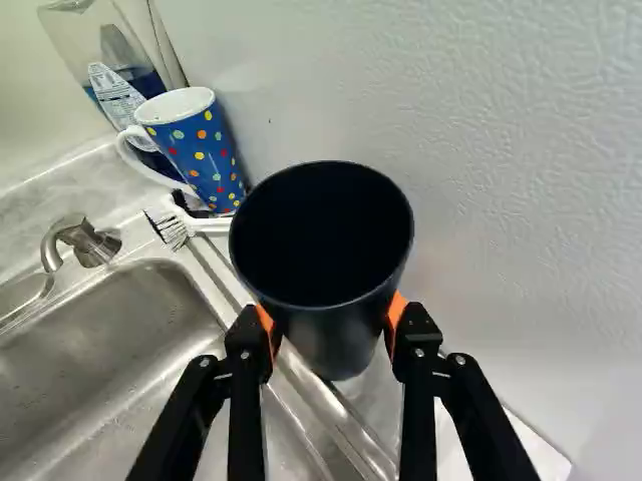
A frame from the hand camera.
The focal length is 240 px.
- distance from camera to the spotted mug at (207, 150): 28.2 centimeters
- nearer of the point at (195, 300) and the brush at (211, 224): the brush at (211, 224)
- the point at (591, 320) distance to camera: 11.1 centimeters
- Euclidean distance the point at (591, 320) to the brush at (211, 224): 35.1 centimeters
- the point at (533, 398) range from camera: 17.2 centimeters
- nearer the camera, the point at (428, 426) or the point at (407, 358): the point at (428, 426)
- Distance (the spotted mug at (207, 150), the point at (195, 300)): 21.7 centimeters
